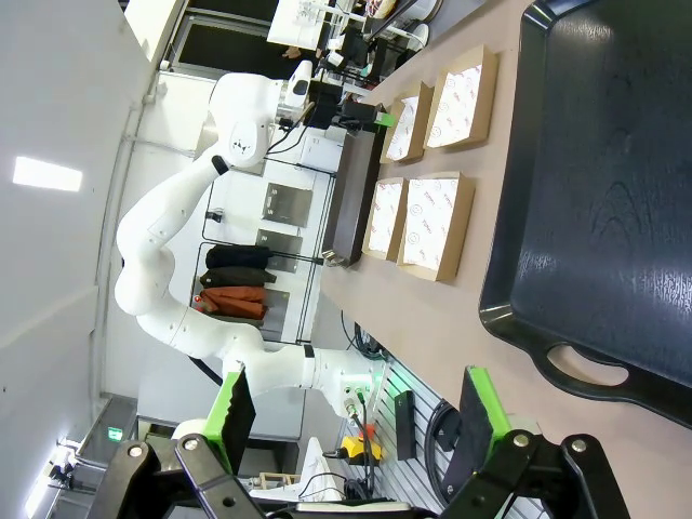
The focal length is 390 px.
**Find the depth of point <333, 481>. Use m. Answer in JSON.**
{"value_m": 1.0}

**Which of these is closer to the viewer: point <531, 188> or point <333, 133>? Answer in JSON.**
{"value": "point <531, 188>"}

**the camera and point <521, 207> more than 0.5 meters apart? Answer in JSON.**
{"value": false}

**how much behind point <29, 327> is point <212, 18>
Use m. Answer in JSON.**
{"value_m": 1.6}

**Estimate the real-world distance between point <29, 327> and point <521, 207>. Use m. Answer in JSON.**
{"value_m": 3.0}

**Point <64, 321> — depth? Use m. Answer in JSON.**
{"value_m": 2.7}

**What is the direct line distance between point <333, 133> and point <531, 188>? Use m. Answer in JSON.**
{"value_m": 4.2}

